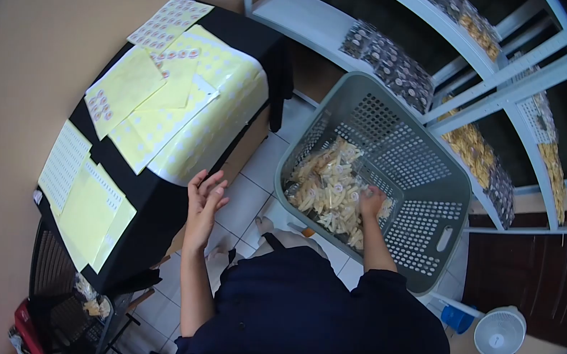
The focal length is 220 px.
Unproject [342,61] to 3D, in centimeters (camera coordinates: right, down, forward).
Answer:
(24.0, -46.1, 77.8)

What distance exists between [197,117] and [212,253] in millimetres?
852

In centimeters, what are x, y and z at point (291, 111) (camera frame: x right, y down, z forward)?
(4.9, -37.3, 122.9)

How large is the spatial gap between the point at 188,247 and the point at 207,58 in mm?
404

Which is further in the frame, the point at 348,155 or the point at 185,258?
the point at 348,155

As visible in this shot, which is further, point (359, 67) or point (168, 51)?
point (359, 67)

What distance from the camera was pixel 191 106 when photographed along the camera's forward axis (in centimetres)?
41.2

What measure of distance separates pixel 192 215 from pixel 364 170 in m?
0.704

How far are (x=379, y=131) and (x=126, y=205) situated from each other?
2.503 feet

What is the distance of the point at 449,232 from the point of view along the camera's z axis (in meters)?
0.544

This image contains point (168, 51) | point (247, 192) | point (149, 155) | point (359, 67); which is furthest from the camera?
point (247, 192)

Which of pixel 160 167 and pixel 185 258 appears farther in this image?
pixel 160 167

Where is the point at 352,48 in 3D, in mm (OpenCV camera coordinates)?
(283, -525, 763)

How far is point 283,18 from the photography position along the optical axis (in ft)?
2.476

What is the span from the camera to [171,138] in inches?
15.77

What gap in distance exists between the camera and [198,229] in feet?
0.995

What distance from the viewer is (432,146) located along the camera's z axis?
0.575 m

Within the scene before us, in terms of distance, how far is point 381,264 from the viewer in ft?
1.203

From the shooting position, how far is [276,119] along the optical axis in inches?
38.22

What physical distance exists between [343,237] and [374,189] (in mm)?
255

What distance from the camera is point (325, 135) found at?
2.708ft

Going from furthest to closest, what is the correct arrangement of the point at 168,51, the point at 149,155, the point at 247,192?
the point at 247,192, the point at 168,51, the point at 149,155

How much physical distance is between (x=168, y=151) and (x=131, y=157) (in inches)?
3.55
